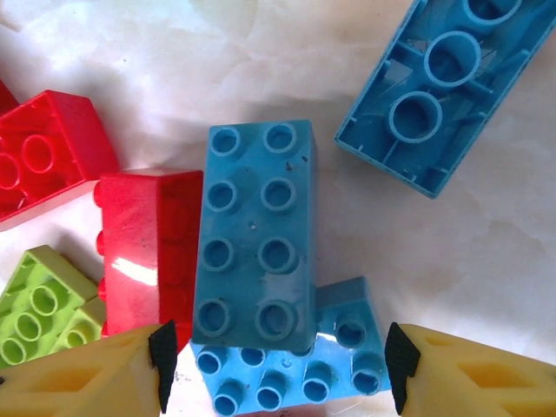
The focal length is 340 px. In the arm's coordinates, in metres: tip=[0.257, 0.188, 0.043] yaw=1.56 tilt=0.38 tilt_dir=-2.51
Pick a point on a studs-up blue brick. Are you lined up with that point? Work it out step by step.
Studs-up blue brick: pixel (254, 234)
Going straight down, the gripper lands at: (280, 341)
Error right in the image ≈ -0.007 m
Error up in the image ≈ 0.029 m
Image right, in the arm's axes = (cos(yaw), sin(yaw)) = (cos(1.56), sin(1.56)) = (0.011, 1.000)
Image up, in the arm's axes = (-sin(yaw), cos(yaw)) = (-1.000, 0.011)
Move = error right × image right + error up × image up = -0.007 × (0.011, 1.000) + 0.029 × (-1.000, 0.011) = (-0.029, -0.007) m
New position = tip + move = (0.257, 0.188) + (-0.029, -0.007) = (0.228, 0.181) m
Distance to move = √((-0.029)² + (-0.007)²) = 0.030 m
Lined up (within 0.02 m)? 0.030 ≥ 0.02, so no
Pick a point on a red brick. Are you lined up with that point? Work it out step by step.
Red brick: pixel (152, 243)
Going straight down, the gripper lands at: (280, 341)
Error right in the image ≈ -0.039 m
Error up in the image ≈ 0.025 m
Image right, in the arm's axes = (cos(yaw), sin(yaw)) = (cos(1.56), sin(1.56)) = (0.011, 1.000)
Image up, in the arm's axes = (-sin(yaw), cos(yaw)) = (-1.000, 0.011)
Move = error right × image right + error up × image up = -0.039 × (0.011, 1.000) + 0.025 × (-1.000, 0.011) = (-0.025, -0.039) m
New position = tip + move = (0.257, 0.188) + (-0.025, -0.039) = (0.232, 0.149) m
Distance to move = √((-0.025)² + (-0.039)²) = 0.046 m
Lined up (within 0.02 m)? 0.046 ≥ 0.02, so no
